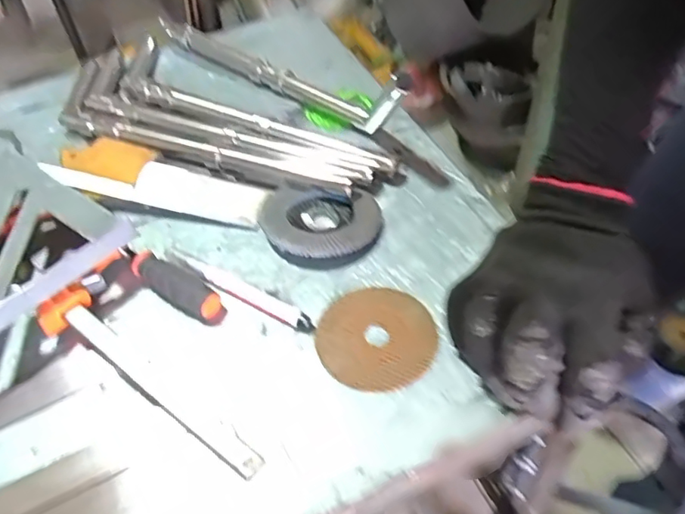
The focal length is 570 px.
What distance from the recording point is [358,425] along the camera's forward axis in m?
0.351

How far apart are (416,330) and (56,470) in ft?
0.785

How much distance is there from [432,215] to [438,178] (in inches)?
1.95

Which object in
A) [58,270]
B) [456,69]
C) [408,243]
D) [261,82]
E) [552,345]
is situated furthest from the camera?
[456,69]

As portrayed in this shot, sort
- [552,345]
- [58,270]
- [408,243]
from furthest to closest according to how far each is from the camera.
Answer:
1. [408,243]
2. [58,270]
3. [552,345]

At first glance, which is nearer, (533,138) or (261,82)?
(261,82)

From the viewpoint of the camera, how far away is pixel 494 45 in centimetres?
174.6

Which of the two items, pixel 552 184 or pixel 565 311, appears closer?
pixel 565 311

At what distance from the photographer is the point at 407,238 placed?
0.451 metres

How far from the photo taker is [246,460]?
1.092ft

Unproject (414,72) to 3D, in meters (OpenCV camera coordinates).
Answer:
(0.235, -0.602, 1.853)

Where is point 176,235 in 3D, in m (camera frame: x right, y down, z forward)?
(-0.137, -0.018, 0.470)

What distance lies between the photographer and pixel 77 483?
1.093 ft

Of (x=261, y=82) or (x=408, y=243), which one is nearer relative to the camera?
(x=408, y=243)

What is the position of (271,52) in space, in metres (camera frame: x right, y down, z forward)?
(-0.081, -0.236, 0.655)

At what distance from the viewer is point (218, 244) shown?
45.5 centimetres

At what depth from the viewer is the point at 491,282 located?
357 mm

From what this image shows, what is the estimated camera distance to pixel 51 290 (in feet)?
1.265

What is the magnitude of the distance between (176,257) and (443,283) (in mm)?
204

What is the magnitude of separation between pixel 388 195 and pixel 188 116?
211mm

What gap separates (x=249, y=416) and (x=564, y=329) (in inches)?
7.80

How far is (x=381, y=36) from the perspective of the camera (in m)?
2.018

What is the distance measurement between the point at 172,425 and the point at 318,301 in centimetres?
12.7
